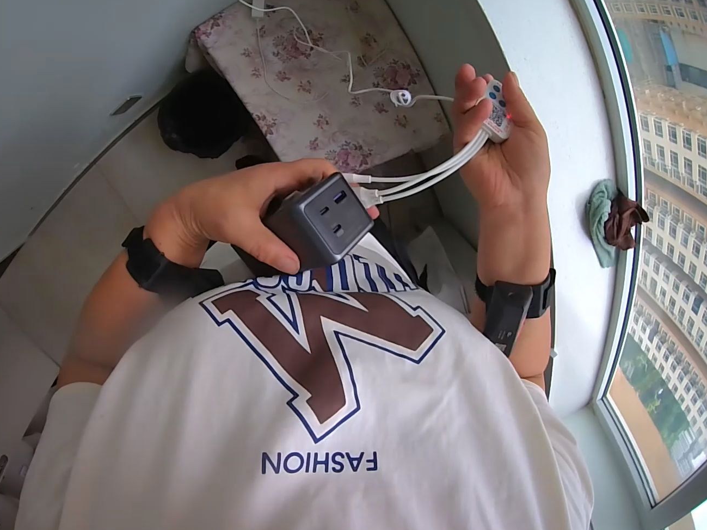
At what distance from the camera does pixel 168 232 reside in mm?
238

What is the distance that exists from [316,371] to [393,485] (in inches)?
3.22

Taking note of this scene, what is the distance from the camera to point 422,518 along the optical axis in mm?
139

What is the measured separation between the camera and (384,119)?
696 millimetres

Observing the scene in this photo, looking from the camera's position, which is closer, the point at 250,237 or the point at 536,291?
the point at 250,237

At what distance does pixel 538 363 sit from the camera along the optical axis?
29.9 centimetres

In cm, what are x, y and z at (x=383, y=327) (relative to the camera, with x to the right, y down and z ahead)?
(2.1, 4.1, 22.0)

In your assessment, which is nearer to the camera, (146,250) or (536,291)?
(146,250)

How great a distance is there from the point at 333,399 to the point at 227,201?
0.154 meters

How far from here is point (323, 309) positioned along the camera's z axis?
0.723 feet

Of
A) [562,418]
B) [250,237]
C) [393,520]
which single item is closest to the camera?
[393,520]

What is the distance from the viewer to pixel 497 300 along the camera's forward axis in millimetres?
246

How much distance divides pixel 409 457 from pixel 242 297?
0.150m

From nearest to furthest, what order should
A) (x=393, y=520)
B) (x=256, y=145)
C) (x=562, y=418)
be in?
(x=393, y=520) → (x=562, y=418) → (x=256, y=145)

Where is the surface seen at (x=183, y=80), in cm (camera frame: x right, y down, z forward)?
(-44.3, -53.2, 74.0)

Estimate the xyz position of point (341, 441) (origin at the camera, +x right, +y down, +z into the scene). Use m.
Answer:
(-0.004, 0.097, 0.167)

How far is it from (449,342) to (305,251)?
121 millimetres

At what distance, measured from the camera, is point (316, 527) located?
0.414ft

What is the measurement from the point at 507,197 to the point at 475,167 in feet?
0.111

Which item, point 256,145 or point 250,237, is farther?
point 256,145

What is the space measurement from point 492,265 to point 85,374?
0.378 m

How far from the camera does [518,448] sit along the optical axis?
170mm

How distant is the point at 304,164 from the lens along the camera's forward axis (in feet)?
0.798
